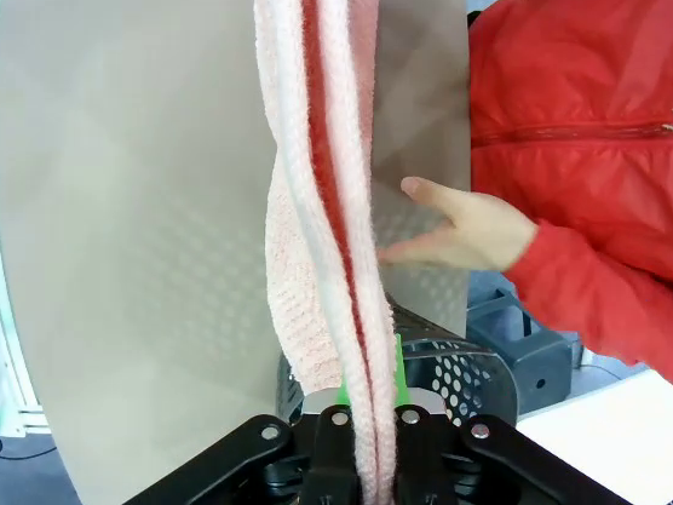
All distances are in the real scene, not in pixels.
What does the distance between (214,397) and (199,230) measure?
0.22 metres

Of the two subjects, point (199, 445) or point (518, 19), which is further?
point (199, 445)

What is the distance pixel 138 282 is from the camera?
1.576 feet

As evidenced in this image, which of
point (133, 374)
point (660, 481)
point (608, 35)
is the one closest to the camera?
point (608, 35)

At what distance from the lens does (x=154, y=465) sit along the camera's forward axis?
0.53 meters

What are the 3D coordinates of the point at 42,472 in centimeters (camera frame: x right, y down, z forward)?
(-129.8, 95.8, 143.4)

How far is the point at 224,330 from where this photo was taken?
51.5 centimetres

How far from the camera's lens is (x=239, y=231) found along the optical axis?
494mm

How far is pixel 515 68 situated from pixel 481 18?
0.17 m

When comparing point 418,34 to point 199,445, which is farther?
point 199,445

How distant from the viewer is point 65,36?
40.0 cm

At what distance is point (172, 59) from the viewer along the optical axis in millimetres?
436

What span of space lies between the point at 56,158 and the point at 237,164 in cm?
22.1

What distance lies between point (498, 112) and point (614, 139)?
0.557ft

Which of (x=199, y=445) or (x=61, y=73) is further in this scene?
(x=199, y=445)

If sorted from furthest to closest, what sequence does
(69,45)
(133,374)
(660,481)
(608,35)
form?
(660,481) > (133,374) > (69,45) > (608,35)

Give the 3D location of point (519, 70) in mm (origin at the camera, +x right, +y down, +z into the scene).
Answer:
(192, -192, 407)

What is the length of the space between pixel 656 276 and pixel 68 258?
625mm

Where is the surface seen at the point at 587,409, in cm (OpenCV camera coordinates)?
(47.2, 30.0, 69.6)

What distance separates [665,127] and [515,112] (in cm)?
18.7

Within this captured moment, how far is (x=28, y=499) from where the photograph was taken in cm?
143.5

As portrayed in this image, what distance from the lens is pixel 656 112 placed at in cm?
26.3

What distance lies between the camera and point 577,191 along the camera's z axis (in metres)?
0.35
